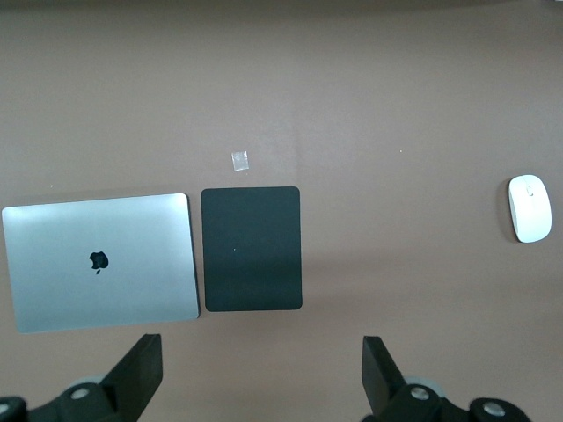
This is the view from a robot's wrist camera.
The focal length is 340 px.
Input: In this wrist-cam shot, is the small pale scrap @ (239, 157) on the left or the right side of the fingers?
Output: I'd say left.
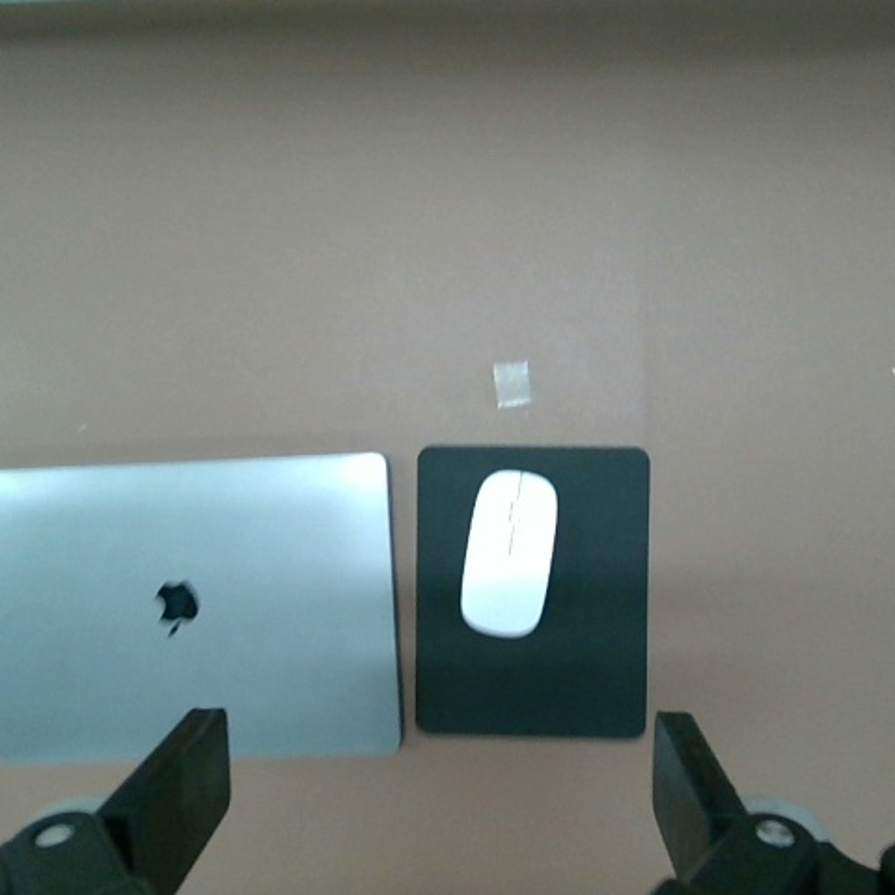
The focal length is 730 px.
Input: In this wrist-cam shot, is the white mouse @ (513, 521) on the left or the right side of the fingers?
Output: I'd say right.
